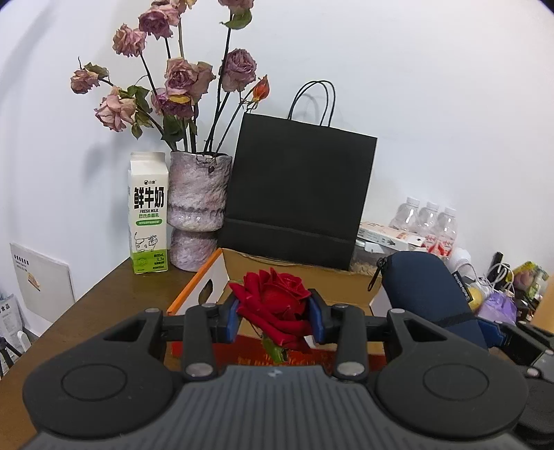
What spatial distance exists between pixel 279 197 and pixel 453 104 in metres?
0.525

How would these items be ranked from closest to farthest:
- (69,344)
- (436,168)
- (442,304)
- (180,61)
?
(442,304)
(69,344)
(180,61)
(436,168)

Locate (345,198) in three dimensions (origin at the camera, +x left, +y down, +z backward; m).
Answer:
(-0.126, -0.059, -0.456)

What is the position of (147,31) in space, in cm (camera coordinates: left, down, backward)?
(18.9, -29.4, -25.9)

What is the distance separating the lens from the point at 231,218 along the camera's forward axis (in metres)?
0.480

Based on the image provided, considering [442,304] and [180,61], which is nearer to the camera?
[442,304]

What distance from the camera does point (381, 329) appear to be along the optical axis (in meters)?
0.096

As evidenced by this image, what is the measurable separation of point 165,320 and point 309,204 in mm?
396

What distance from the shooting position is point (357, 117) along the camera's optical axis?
520mm

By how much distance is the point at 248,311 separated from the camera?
12.5cm

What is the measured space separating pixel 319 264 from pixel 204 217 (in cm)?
23.7

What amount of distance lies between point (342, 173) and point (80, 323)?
0.503 m

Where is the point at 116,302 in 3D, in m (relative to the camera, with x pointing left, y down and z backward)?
(0.264, 0.119, -0.359)

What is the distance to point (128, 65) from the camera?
0.484m

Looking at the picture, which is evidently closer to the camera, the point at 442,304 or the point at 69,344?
the point at 442,304

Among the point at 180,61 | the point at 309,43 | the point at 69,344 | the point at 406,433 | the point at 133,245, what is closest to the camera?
the point at 406,433

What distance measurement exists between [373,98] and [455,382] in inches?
23.63

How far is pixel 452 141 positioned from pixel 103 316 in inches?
32.65

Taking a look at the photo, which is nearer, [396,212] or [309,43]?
[309,43]

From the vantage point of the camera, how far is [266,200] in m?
0.470

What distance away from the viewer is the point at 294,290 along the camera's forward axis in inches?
5.16

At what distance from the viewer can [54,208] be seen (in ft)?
1.964

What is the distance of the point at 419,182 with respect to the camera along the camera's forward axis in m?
0.556
